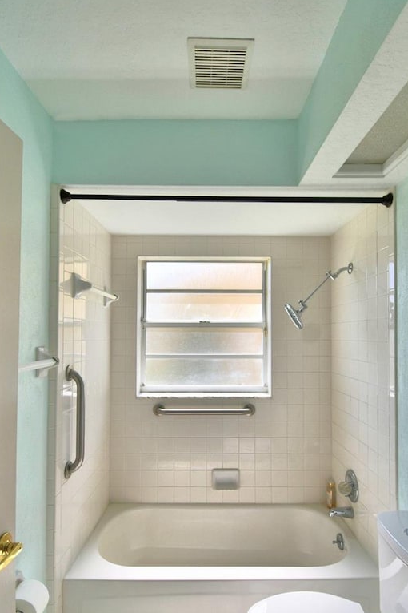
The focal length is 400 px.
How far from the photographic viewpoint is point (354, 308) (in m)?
2.25

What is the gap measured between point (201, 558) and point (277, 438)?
89cm

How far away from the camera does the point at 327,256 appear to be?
9.10ft

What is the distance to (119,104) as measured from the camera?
1716 millimetres

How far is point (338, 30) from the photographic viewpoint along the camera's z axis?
4.08ft

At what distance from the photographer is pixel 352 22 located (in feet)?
3.70

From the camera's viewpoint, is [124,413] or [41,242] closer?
[41,242]

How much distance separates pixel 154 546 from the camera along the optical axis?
252 centimetres

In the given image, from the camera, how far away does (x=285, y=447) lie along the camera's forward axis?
2653 millimetres

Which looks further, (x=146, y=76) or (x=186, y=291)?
(x=186, y=291)

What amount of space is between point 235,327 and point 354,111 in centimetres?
180

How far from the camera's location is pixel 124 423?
8.79ft

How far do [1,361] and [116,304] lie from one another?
1.79 m

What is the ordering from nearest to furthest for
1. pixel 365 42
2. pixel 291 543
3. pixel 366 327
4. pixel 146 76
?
pixel 365 42 → pixel 146 76 → pixel 366 327 → pixel 291 543

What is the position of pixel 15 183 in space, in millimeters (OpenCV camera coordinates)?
(-505, -329, 1101)

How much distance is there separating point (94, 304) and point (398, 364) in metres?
1.64

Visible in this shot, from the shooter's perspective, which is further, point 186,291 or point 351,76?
point 186,291

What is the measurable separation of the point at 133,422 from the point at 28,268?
1.44 m

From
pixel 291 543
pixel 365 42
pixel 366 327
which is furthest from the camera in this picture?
pixel 291 543

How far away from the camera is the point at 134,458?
8.71 ft

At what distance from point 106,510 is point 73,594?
29.4 inches

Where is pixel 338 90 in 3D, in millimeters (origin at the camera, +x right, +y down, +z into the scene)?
(411, -660, 1253)

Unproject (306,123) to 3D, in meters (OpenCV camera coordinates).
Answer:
(0.42, -0.74, 1.65)
